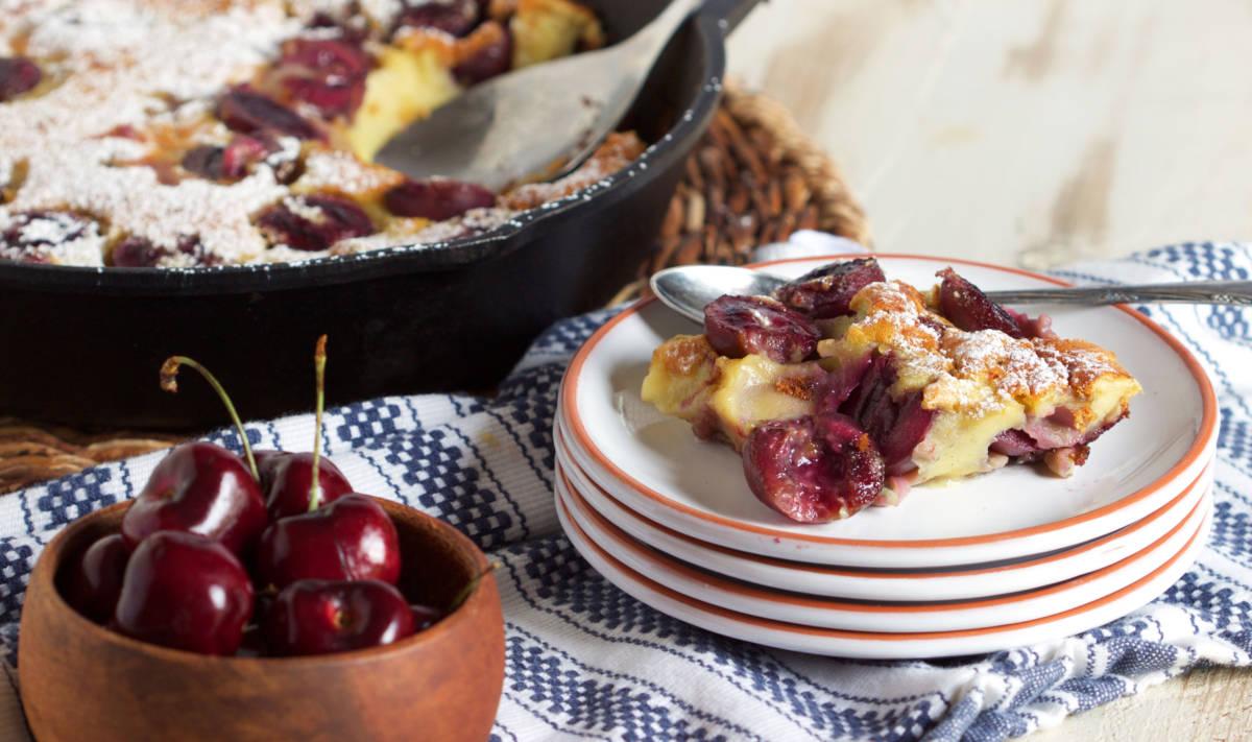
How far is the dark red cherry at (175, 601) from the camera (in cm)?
58.7
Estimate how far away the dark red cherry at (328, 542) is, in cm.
60.2
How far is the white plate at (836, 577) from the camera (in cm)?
65.0
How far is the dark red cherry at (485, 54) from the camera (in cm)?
107.3
